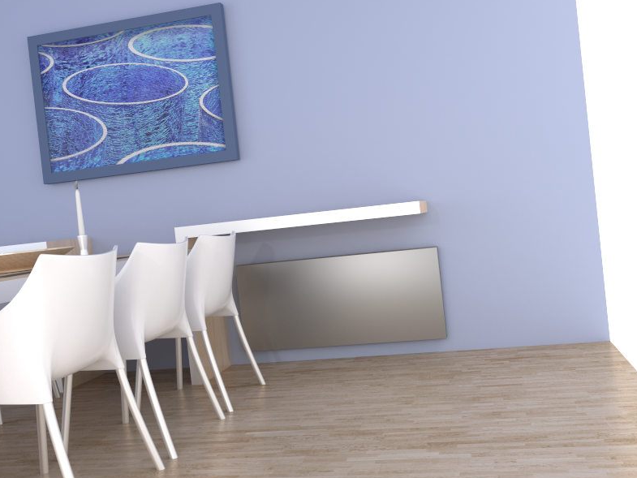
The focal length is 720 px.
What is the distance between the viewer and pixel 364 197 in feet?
13.3

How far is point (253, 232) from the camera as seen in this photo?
13.8 ft

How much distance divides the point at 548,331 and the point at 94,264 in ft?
8.38

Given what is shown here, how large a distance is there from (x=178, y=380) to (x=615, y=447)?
225 centimetres

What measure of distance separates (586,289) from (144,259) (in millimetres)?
2363

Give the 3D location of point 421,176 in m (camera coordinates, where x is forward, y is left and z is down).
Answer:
(3.97, -0.57, -0.35)

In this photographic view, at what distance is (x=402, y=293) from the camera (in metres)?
3.95

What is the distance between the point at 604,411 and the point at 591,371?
2.05 feet

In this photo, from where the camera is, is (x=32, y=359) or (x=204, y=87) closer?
(x=32, y=359)

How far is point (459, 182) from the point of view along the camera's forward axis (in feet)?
12.9

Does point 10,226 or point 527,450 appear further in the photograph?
point 10,226

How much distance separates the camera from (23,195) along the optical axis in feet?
14.9

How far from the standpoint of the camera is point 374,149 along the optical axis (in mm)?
4019

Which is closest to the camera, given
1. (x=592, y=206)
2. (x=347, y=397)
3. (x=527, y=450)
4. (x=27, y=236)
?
(x=527, y=450)

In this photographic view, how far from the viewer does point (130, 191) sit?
14.3ft

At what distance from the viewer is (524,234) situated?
12.7 ft

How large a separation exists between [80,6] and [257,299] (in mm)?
2084

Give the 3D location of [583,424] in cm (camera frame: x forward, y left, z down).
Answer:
(249, -92, 64)

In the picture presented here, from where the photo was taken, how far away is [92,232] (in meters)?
4.44

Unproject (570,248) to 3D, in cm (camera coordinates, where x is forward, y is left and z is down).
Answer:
(381, -134, 5)

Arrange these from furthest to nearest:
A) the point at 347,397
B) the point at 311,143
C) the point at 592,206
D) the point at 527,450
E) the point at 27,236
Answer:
1. the point at 27,236
2. the point at 311,143
3. the point at 592,206
4. the point at 347,397
5. the point at 527,450

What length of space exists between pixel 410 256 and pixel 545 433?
5.28 ft

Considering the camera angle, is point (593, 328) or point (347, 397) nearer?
point (347, 397)
